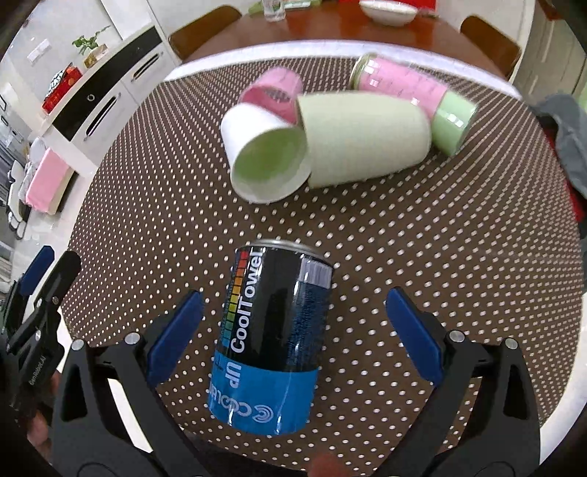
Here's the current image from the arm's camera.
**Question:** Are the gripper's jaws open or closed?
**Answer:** Open

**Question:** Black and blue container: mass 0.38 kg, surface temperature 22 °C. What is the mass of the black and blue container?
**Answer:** The black and blue container has a mass of 0.38 kg.

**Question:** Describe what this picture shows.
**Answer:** A gripper's open jaws reach toward a black and blue cylindrical container on a brown polka-dot tablecloth, with several pastel cups lying behind it.

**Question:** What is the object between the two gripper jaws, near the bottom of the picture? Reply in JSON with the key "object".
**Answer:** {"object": "black and blue cylindrical container"}

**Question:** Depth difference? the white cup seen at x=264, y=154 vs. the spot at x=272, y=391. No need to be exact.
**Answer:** The white cup seen at x=264, y=154 is 9 cm farther back.

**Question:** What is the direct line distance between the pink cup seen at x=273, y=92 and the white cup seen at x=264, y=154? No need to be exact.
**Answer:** roughly 7 cm

